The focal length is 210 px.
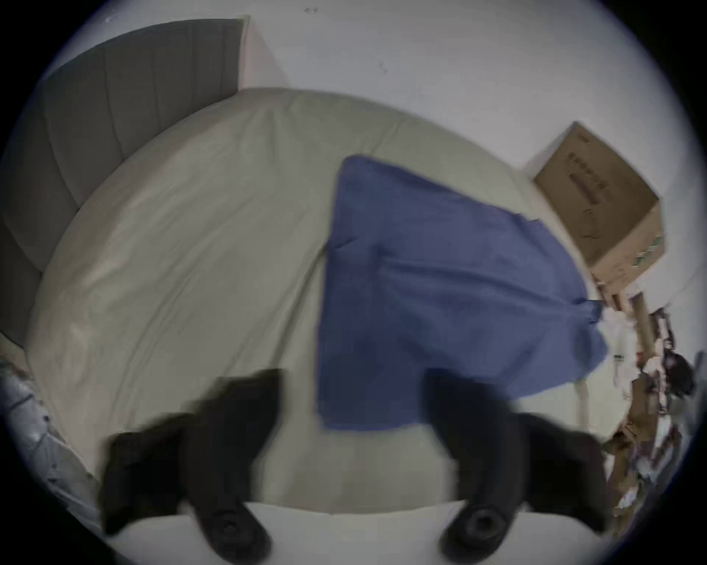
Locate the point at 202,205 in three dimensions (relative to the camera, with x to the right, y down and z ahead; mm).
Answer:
(-180, -93, 196)

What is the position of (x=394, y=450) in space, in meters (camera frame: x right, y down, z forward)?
(0.031, 0.129, 0.126)

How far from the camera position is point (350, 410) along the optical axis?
5.38 inches

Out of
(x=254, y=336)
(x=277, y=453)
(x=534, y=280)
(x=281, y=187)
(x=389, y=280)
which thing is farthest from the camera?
(x=534, y=280)

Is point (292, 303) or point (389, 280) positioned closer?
point (292, 303)

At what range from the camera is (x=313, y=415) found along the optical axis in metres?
0.130

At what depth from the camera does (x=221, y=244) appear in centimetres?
17.8

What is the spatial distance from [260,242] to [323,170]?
6.03 inches

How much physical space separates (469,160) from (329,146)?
44.3cm

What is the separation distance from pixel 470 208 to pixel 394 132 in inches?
11.54

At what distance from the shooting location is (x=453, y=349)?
0.176 meters

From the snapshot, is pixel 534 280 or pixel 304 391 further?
pixel 534 280

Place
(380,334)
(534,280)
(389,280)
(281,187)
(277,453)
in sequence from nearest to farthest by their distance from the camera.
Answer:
(277,453) → (380,334) → (389,280) → (281,187) → (534,280)

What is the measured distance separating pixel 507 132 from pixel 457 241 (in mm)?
938

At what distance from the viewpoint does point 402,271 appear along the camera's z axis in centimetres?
20.8

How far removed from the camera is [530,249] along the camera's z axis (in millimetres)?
324

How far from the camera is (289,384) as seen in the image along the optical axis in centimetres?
13.8

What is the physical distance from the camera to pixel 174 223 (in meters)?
0.175

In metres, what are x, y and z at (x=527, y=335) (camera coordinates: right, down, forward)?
(0.226, 0.068, 0.206)

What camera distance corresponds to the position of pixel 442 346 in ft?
0.575

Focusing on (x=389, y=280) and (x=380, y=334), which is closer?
(x=380, y=334)

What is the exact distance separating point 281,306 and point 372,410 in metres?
0.109

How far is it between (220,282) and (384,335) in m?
0.150
